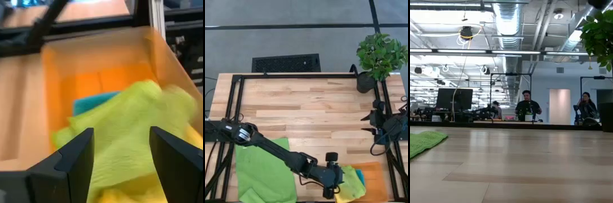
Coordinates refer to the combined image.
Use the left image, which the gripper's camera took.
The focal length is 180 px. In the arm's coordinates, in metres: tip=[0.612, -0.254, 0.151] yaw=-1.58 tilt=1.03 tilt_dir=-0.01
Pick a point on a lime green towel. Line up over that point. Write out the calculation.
Lime green towel: pixel (131, 122)
Where the gripper would land: (116, 181)
Offset right in the image ≈ 0.020 m
Offset up in the image ≈ 0.063 m
Image right, in the arm's axes = (cos(yaw), sin(yaw)) = (cos(-1.58), sin(-1.58)) = (-0.009, -1.000)
Image up, in the arm's axes = (-sin(yaw), cos(yaw)) = (1.000, -0.009)
Move = offset right · image right + offset up · image up = 0.020 · (-0.009, -1.000) + 0.063 · (1.000, -0.009) = (0.063, -0.021) m
Goal = tip + move = (0.612, -0.254) + (0.063, -0.021) = (0.675, -0.275) m
Distance to move = √(0.063² + (-0.021)²) = 0.066 m
Already lined up (within 0.02 m)? 0.066 ≥ 0.02, so no
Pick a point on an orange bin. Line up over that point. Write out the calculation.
Orange bin: pixel (170, 67)
Where the gripper would land: (116, 181)
Offset right in the image ≈ 0.086 m
Offset up in the image ≈ 0.156 m
Image right, in the arm's axes = (cos(yaw), sin(yaw)) = (cos(-1.58), sin(-1.58)) = (-0.009, -1.000)
Image up, in the arm's axes = (-sin(yaw), cos(yaw)) = (1.000, -0.009)
Move = offset right · image right + offset up · image up = 0.086 · (-0.009, -1.000) + 0.156 · (1.000, -0.009) = (0.155, -0.087) m
Goal = tip + move = (0.612, -0.254) + (0.155, -0.087) = (0.767, -0.341) m
Distance to move = √(0.155² + (-0.087)²) = 0.178 m
Already lined up (within 0.02 m)? 0.178 ≥ 0.02, so no
